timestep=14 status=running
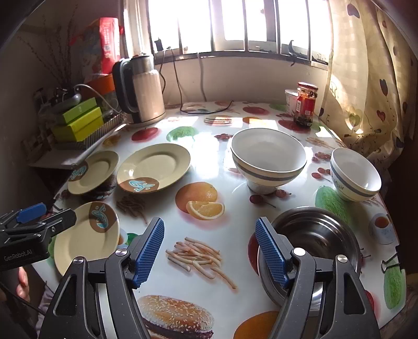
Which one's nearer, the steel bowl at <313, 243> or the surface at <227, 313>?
The surface at <227, 313>
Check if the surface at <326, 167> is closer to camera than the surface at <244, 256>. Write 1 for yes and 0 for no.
0
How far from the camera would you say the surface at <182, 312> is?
124 mm
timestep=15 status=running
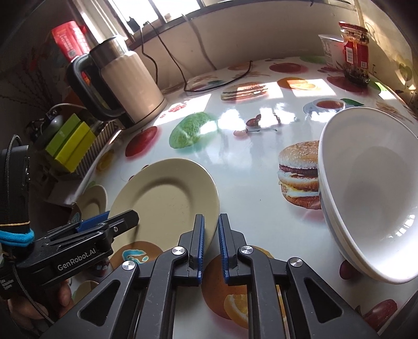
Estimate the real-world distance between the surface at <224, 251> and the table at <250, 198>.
75 mm
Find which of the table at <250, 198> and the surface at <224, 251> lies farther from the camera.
The table at <250, 198>
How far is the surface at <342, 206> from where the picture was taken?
99 mm
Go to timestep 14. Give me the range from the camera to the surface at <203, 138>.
381 mm
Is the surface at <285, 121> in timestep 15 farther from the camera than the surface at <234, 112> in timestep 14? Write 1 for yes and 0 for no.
0
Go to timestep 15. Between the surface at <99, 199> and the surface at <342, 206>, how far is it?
320 mm
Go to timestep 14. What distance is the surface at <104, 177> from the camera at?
282 mm
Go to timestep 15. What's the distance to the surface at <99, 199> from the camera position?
222 mm
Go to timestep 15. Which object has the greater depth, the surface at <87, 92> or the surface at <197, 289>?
The surface at <87, 92>
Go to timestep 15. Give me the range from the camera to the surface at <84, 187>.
342 mm
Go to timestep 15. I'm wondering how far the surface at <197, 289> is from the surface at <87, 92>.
343 mm
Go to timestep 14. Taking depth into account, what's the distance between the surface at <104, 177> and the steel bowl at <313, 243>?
376 mm
